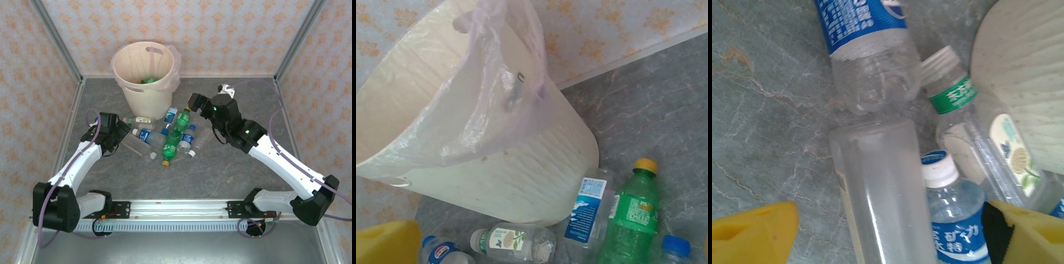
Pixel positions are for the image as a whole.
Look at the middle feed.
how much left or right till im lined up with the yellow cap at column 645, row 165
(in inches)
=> 4.4 inches to the right
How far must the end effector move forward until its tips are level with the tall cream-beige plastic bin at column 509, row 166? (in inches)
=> 8.3 inches
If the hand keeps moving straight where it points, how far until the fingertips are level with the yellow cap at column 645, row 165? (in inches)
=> 10.2 inches
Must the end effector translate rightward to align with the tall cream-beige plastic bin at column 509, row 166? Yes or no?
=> no
